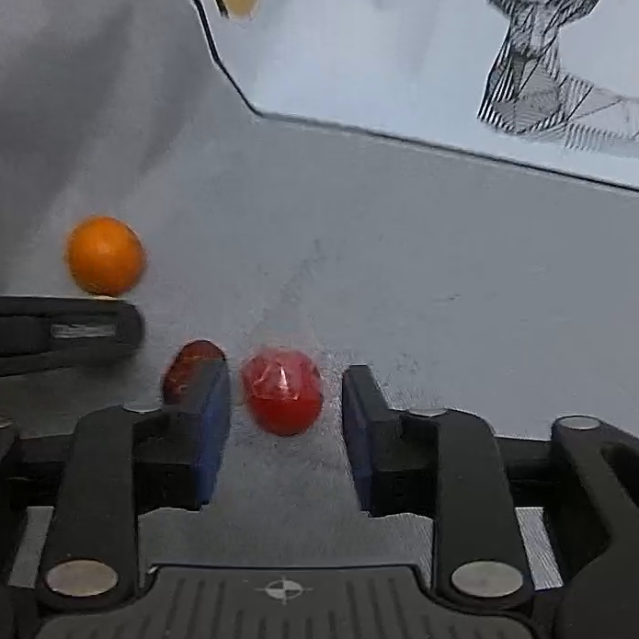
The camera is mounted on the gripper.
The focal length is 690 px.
| true width of the red fruit at pixel 279,380 | 2.9 cm. |
| front-most of the orange fruit at pixel 106,255, the red fruit at pixel 279,380 | The red fruit. |
